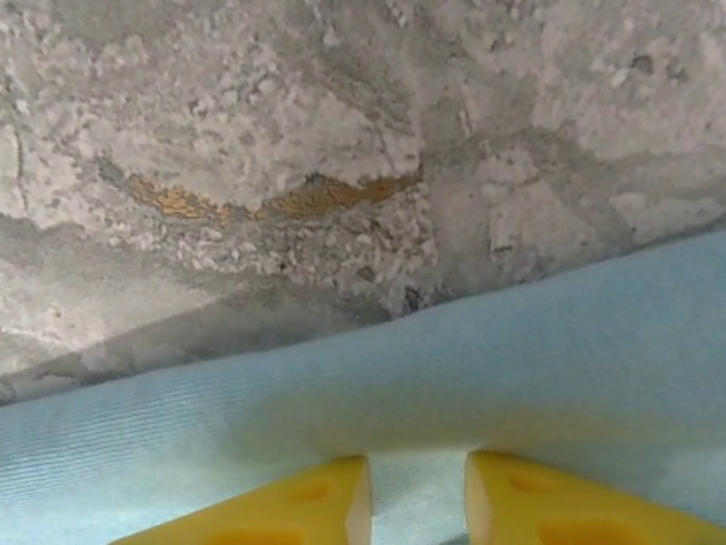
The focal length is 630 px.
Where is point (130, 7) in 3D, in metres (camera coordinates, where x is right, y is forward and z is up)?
(-0.026, 0.071, 0.029)

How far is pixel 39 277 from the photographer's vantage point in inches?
3.53

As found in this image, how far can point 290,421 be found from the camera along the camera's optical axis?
0.286 ft

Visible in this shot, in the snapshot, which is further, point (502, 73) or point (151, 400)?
point (151, 400)

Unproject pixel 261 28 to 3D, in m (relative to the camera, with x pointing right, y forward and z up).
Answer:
(-0.011, 0.069, 0.027)

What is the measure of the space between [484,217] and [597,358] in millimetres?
22

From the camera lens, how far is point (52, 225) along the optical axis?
85 mm

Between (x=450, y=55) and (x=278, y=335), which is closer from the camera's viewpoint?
(x=450, y=55)

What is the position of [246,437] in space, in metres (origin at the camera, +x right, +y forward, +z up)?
(-0.016, 0.089, -0.023)

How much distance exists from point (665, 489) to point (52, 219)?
0.092 m

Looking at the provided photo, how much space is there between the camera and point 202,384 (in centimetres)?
8.9

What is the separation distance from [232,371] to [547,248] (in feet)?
0.149

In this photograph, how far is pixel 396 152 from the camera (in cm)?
7.3

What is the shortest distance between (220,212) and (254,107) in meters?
0.015

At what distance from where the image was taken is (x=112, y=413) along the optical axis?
93 millimetres

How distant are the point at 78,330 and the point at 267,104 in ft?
0.147

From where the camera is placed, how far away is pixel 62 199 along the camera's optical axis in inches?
3.28

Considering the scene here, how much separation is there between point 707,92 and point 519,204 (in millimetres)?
24

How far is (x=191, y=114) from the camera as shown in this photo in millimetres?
75

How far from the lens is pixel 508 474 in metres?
0.082

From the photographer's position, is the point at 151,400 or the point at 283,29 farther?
the point at 151,400
